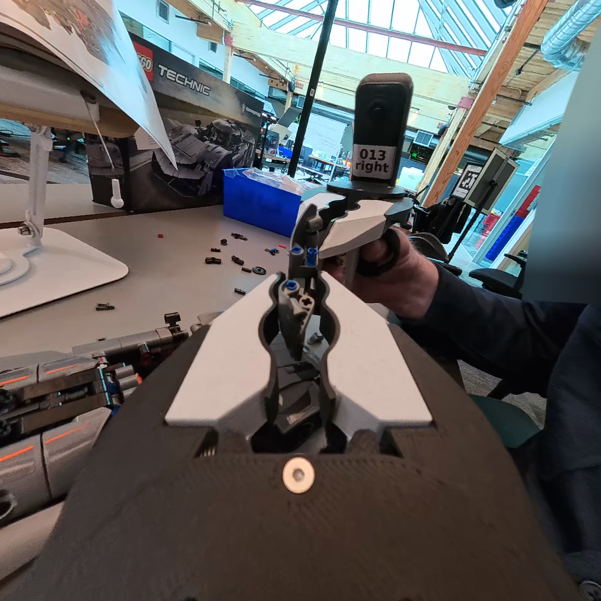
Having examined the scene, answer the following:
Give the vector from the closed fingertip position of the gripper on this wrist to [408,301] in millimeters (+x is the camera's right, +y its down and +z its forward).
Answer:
(134, 17, 162)

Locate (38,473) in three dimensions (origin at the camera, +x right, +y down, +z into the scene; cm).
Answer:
(-9.7, 6.4, 9.3)

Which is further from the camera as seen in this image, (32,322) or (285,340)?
(32,322)

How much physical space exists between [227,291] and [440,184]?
13.380 ft

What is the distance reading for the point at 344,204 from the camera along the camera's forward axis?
0.669 feet

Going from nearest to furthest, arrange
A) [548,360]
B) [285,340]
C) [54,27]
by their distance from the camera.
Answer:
[285,340]
[54,27]
[548,360]

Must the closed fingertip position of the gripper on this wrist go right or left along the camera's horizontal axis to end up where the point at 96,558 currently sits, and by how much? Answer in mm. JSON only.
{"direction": "left", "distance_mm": 32}

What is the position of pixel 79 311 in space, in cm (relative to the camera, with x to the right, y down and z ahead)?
(-21.7, 1.1, 24.8)

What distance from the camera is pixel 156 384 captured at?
2.82 inches

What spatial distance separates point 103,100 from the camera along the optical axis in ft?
0.799

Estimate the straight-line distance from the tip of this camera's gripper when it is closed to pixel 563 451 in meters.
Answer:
0.271

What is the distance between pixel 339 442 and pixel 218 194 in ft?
2.178

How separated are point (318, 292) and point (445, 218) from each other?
3.025 m

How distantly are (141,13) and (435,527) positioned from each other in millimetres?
8164

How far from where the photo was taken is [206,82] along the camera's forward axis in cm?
49.7

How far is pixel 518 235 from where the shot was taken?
11.460 feet

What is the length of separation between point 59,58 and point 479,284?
405.8 cm

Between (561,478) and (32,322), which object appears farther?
(32,322)

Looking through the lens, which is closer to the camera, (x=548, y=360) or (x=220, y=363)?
(x=220, y=363)

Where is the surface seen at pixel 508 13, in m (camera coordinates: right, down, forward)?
(2.853, -3.930, 3.458)

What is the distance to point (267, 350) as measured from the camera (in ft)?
0.273

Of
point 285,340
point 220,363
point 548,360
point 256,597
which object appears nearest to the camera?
point 256,597

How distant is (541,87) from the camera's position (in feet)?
14.921

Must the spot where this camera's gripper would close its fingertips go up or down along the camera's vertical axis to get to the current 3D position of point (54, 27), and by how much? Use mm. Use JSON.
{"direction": "up", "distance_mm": 195}

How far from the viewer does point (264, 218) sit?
60.7cm

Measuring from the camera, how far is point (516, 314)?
1.045ft

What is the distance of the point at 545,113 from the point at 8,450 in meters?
6.454
